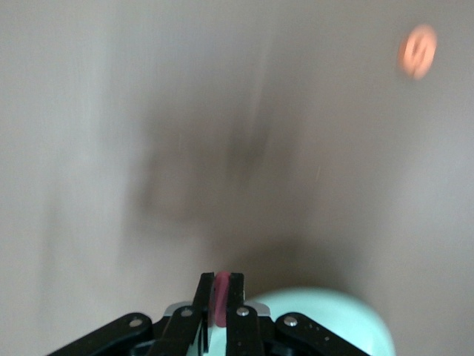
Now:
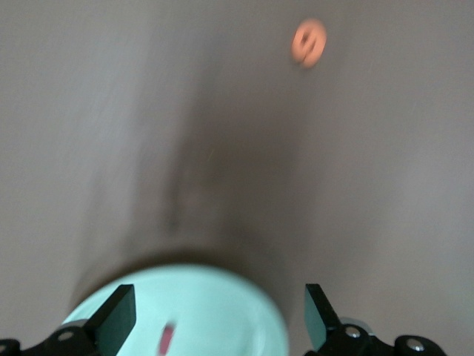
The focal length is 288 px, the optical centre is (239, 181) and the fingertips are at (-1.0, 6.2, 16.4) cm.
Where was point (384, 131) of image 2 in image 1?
out of view
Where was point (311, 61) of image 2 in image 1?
[420, 74]
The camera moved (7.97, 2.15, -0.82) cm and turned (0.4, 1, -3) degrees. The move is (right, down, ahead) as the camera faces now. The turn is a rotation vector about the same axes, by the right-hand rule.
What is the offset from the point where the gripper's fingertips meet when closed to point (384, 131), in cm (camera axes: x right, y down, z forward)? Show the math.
Match in image 1: out of view, so can't triangulate
Estimated depth ≈ 25.3 cm
Right of the camera ≈ 12.9 cm
Down from the camera ≈ -4.4 cm
From the fingertips = (right, down, depth) − fingertips = (12.9, -4.4, 25.3) − (-1.0, 6.2, 16.4) = (13.9, -10.6, 8.9) cm
Would closing now pinch that exact spot? no
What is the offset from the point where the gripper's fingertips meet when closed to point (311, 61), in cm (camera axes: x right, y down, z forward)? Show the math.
Match in image 1: (420, 74)
Lens distortion: small
With the camera's turn undone = (420, 74) rotated by (-0.4, -1, 3) degrees = (418, 87)
Disparity in x = 418 − 311 = 107 px
Pixels from centre = 418 − 239 = 179 px
Depth = (focal length × move right − pixels from centre × move ahead) / disparity = (288 × 7.97 − 179 × (-0.82)) / 107 = (2295.36 − (-146.78)) / 107 = 2442.14 / 107 = 22.8 cm
Right of the camera = (x − centre x) × depth / focal length = (311 − 239) × 22.8 / 288 = 5.7 cm
Down from the camera = (y − centre y) × depth / focal length = (61 − 181) × 22.8 / 288 = -9.5 cm
From the fingertips = (right, down, depth) − fingertips = (5.7, -9.5, 22.8) − (-1.0, 6.2, 16.4) = (6.7, -15.7, 6.4) cm
Would closing now pinch that exact spot? no
